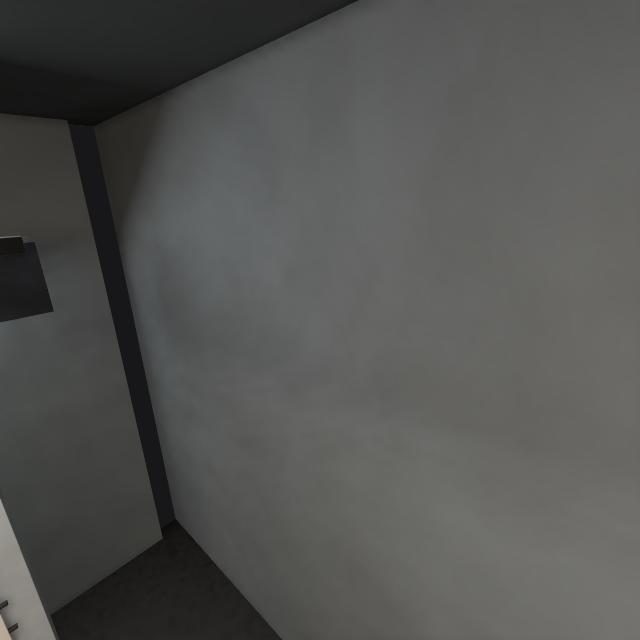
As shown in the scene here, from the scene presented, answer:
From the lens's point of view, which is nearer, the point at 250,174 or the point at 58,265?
the point at 250,174

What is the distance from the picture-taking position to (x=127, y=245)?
214.6cm

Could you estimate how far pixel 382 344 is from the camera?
1.05m

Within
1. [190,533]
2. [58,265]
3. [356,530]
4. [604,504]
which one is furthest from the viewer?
[190,533]

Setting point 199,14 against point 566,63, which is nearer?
point 566,63

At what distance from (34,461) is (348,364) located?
200.6 centimetres

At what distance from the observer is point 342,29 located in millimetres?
885

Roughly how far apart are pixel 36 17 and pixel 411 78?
0.88 metres

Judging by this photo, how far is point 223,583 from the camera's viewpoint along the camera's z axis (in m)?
2.41

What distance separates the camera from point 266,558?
1.95 m

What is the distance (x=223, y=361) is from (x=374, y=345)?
35.29 inches

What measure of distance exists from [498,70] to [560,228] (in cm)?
32.0

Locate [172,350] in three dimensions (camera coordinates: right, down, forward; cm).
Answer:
(-84.0, 17.4, 209.3)

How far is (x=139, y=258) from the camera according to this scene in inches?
81.72

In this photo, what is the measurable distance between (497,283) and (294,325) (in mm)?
697

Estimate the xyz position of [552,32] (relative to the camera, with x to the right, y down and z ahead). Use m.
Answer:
(0.396, -0.490, 0.626)

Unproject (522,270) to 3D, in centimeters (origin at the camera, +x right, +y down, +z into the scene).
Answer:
(41.5, -10.1, 75.2)

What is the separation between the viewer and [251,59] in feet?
3.64

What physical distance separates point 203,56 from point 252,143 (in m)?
0.28

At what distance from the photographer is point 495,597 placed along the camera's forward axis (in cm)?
100.8

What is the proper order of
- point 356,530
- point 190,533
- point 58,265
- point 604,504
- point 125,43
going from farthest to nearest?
point 190,533, point 58,265, point 356,530, point 125,43, point 604,504

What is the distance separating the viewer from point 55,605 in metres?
2.27

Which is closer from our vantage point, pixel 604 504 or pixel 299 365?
pixel 604 504
